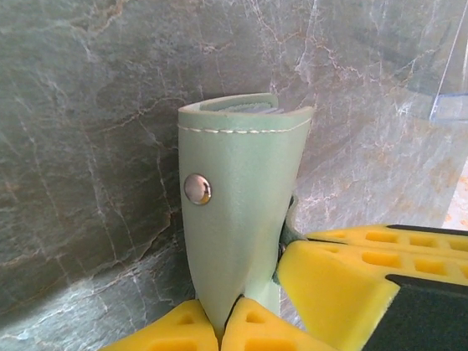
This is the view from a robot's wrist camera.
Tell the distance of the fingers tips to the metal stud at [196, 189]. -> 43 mm
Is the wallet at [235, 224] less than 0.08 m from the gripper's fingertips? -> Yes
